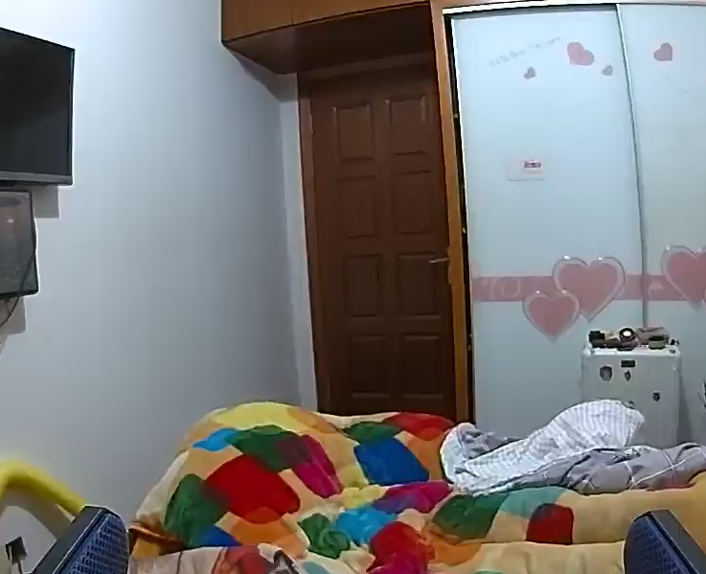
What's the z-distance of point [227, 266] from the camera in m? Format: JSON
Answer: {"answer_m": 2.65}
Next, the distance between point [454, 192] and point [383, 139]. Report lengths in m. Format: JSON
Answer: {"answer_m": 0.89}
Could you work out the distance between point [498, 235] and point [227, 266] in m? Format: JSON
Answer: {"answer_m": 1.20}
Camera-to-point [383, 139] range in m? Format: JSON
Answer: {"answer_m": 3.10}
When you look at this picture and think about how far things are from the camera, which would you say is nearer, point [368, 70] or point [498, 235]? Format: JSON
Answer: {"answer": "point [498, 235]"}
